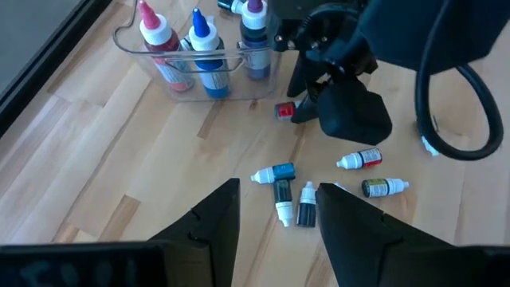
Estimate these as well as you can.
left or right of the gripper, the red-labelled bottle seen at (284, 110)?
right
Suppose you drive the end effector forward by 28 cm. Would you still come up short of the red-labelled bottle seen at (284, 110)? True or false?
false
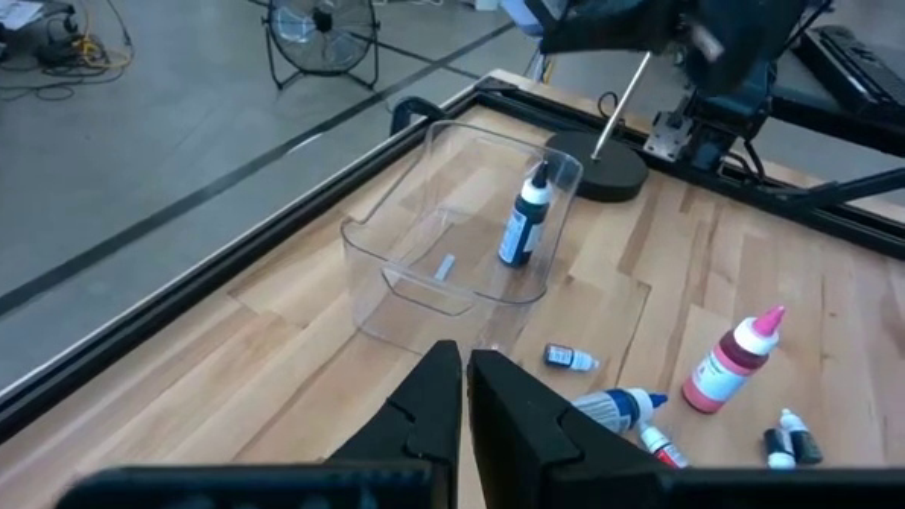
left or right of the gripper, the dark bottle seen at (523, 221)?
right
Suppose you drive the end effector forward by 90 cm. Would you still come up short of the dark bottle seen at (523, 221)? True or false?
false
